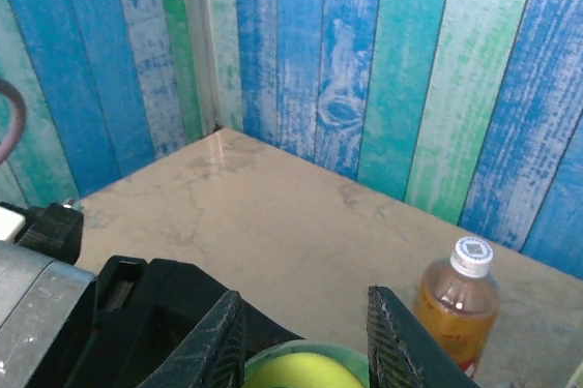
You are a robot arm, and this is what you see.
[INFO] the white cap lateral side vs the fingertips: right
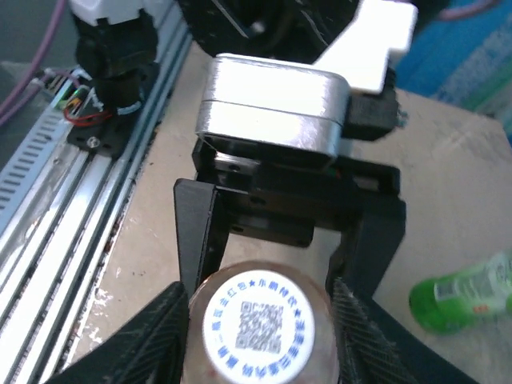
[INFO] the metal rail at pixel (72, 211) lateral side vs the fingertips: left
